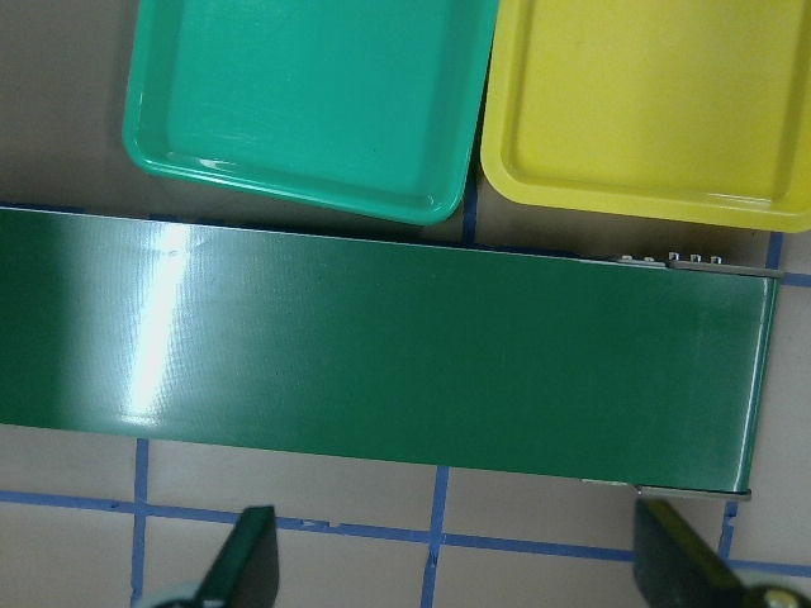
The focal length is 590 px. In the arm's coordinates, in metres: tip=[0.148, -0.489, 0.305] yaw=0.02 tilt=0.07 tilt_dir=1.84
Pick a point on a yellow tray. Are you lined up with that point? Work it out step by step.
Yellow tray: at (649, 108)
Where the gripper would land: (433, 372)
Gap right in the image ≈ 0.166 m
Gap up in the image ≈ 0.187 m
Image right, in the arm's axes = (cos(yaw), sin(yaw)) = (cos(0.02), sin(0.02)) = (1.000, 0.020)
Image up, in the arm's axes = (-sin(yaw), cos(yaw)) = (-0.020, 1.000)
Move = gap right * image right + gap up * image up = 0.166 * (1.000, 0.020) + 0.187 * (-0.020, 1.000) = (0.162, 0.190) m
New position = tip + move = (0.148, -0.489) + (0.162, 0.190) = (0.310, -0.299) m
Length of the move = sqrt(0.162^2 + 0.190^2) = 0.250 m
Lined up (within 0.02 m)? 0.250 >= 0.02, so no
